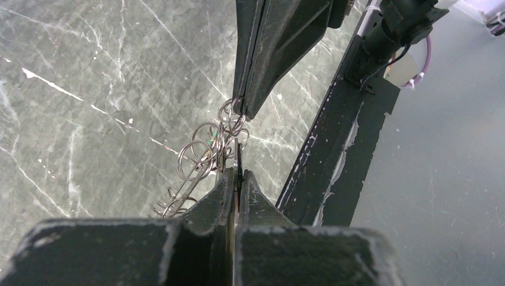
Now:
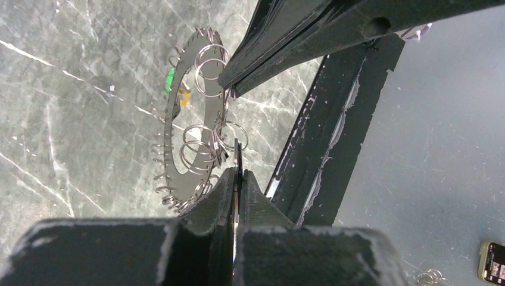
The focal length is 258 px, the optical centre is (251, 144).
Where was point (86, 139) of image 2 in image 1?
[102, 164]
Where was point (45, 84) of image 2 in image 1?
[74, 116]
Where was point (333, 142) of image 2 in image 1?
[335, 178]
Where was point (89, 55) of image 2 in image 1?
[115, 92]
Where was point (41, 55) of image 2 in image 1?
[75, 92]
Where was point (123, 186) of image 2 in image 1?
[129, 211]
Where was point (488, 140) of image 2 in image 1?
[497, 184]
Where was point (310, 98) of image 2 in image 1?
[311, 136]
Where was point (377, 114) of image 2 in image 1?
[378, 153]
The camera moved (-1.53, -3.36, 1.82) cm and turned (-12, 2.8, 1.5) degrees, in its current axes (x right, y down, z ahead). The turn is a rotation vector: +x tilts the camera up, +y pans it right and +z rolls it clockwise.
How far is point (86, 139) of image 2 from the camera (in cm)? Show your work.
Match in image 1: (102, 164)
Lens distortion: small
Without the rotation = (102, 164) rotated by (12, -2.8, -1.5) degrees = (84, 114)
Parallax in y = 114 - 139 = -25 px
Pixels from centre = 114 - 144 = -30 px
Depth = (focal length · move down - pixels from centre · move ahead) / parallax = (258 · (-3.36) - (-30) · 1.82) / (-25) = (-866.88 - (-54.6)) / (-25) = -812.28 / (-25) = 32.5 cm
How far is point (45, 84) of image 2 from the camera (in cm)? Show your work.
Match in image 1: (74, 116)
Lens distortion: small
Without the rotation = (74, 116) rotated by (12, -2.8, -1.5) degrees = (45, 62)
Parallax in y = 62 - 84 = -22 px
Pixels from centre = 62 - 144 = -82 px
Depth = (focal length · move down - pixels from centre · move ahead) / parallax = (258 · (-3.36) - (-82) · 1.82) / (-22) = (-866.88 - (-149.24)) / (-22) = -717.64 / (-22) = 32.6 cm
